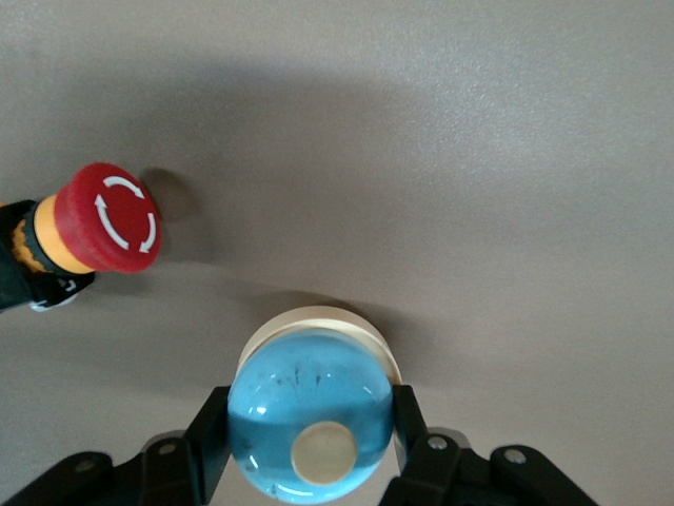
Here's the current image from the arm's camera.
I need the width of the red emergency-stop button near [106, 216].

3.5 centimetres

